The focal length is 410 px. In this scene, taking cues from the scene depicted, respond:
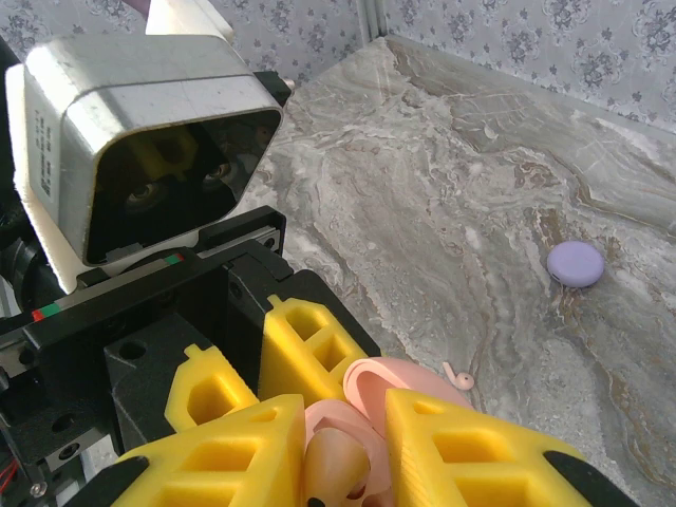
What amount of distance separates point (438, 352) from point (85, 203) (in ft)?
1.20

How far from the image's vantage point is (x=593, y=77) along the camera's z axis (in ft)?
1.78

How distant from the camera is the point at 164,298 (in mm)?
115

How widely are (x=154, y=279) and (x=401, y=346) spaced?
321mm

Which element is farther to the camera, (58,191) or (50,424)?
(50,424)

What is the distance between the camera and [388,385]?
0.347ft

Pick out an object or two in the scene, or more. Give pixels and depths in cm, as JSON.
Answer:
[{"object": "flat lilac round disc", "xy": [576, 263], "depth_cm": 39.8}, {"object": "loose earbud", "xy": [459, 376], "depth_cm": 37.3}, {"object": "grey marbled table", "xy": [454, 180], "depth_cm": 51.9}]

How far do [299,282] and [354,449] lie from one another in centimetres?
5.5

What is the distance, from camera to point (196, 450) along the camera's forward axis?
0.226 feet

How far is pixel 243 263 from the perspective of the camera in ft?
0.43

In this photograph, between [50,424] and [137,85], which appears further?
[50,424]

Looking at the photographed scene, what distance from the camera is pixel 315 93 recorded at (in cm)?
70.5

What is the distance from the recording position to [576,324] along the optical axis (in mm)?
381

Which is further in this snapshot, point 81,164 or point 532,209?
point 532,209

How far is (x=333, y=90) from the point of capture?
0.70 m

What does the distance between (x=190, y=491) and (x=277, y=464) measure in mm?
13

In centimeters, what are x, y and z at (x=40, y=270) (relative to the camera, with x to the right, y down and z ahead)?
(-10.6, 0.6, 14.5)

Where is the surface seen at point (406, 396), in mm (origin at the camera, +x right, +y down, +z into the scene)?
(14, 30, 85)
